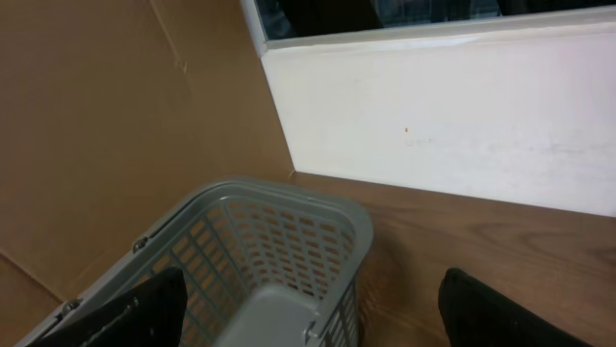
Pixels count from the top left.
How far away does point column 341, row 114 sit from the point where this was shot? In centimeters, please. 75.7 centimeters
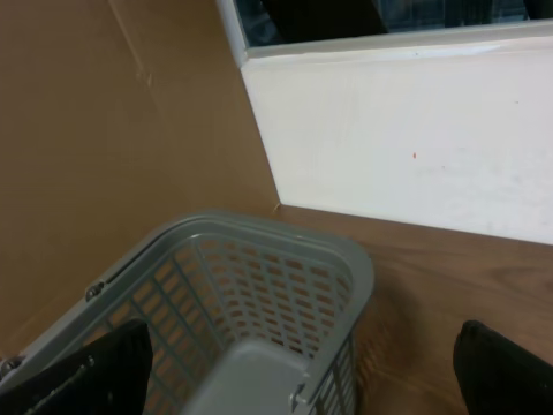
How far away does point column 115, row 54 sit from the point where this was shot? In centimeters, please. 55.3 centimeters
